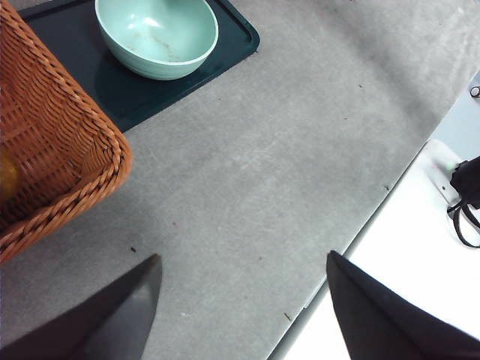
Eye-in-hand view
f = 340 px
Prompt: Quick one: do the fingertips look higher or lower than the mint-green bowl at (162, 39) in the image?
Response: lower

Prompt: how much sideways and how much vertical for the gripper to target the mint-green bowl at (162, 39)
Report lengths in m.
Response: left: 0.098, up: 0.086

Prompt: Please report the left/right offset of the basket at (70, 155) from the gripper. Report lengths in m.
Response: left: 0.154

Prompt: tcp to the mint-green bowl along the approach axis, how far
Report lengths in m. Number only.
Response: 0.327

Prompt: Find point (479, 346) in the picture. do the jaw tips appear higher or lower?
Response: higher

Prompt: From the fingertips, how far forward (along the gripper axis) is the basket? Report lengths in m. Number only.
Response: 0.183

